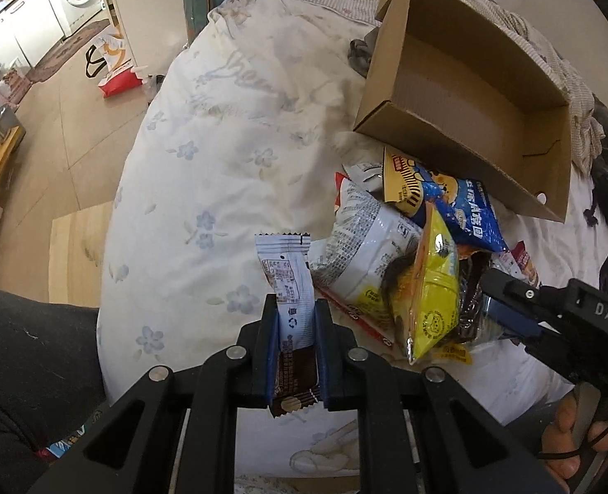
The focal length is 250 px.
[INFO] deeper of point (362, 97) and point (468, 387): point (362, 97)
[INFO] point (192, 215) distance to camera: 0.191 meters
[INFO] estimated 3D distance, point (207, 194) to point (468, 387): 0.307 meters
